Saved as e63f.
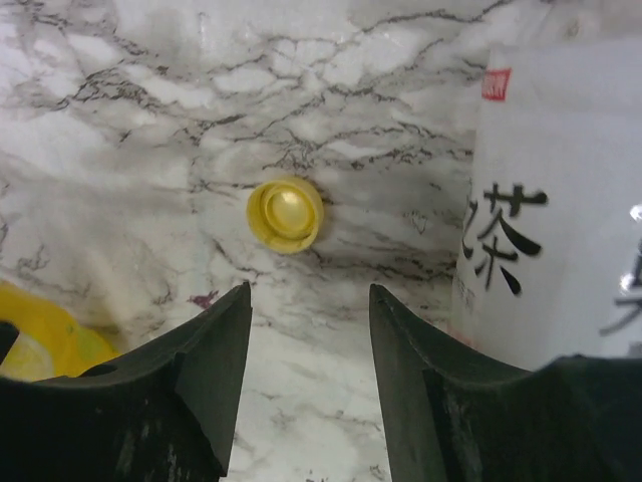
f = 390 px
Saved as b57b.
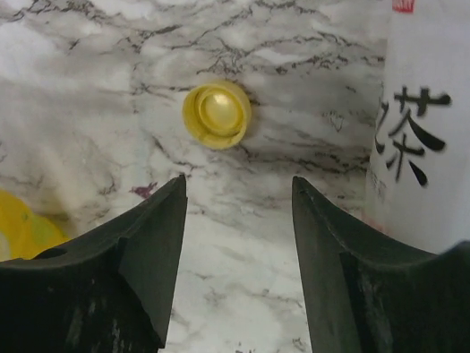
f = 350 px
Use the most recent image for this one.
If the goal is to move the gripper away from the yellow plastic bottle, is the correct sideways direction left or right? right
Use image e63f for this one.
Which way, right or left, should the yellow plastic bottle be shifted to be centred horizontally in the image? right
